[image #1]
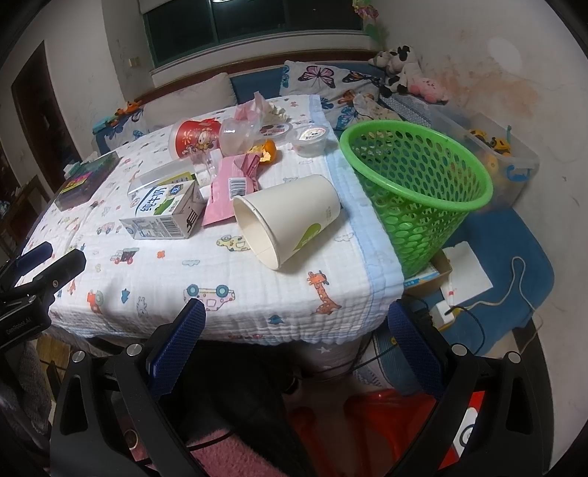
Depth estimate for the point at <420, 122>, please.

88.3 cm

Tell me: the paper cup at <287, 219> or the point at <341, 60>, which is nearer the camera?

the paper cup at <287, 219>

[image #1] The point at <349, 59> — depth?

128.1 cm

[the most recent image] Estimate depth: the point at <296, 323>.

20.7 cm

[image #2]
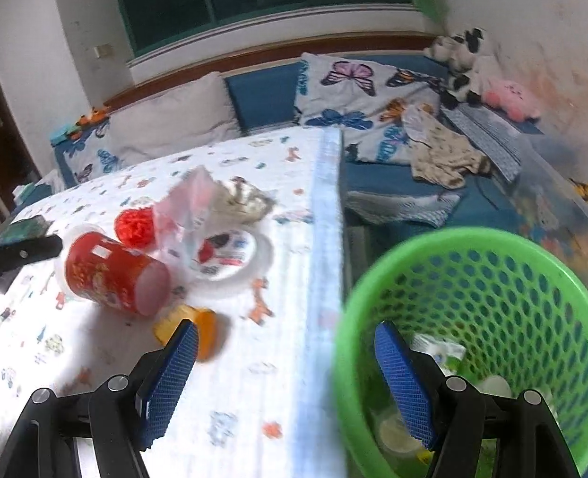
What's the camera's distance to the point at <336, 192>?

36.1 cm

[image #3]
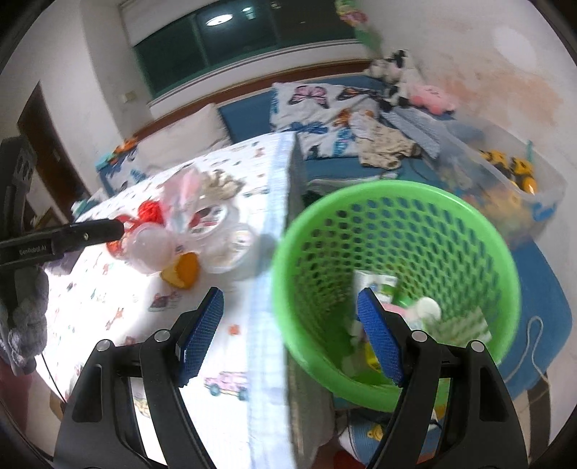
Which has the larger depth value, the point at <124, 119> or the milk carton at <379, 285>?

the point at <124, 119>

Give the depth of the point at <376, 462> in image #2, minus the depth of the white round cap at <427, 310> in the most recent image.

-16.1 cm

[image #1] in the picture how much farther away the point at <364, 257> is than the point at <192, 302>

10.8 cm

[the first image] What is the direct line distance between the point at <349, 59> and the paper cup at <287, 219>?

175.8 cm

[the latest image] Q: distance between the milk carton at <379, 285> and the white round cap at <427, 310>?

9.5 cm

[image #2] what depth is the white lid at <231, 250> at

28.9 cm

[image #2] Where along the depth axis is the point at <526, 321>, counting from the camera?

24.9 cm

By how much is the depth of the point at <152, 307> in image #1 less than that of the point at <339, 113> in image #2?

85.0 cm

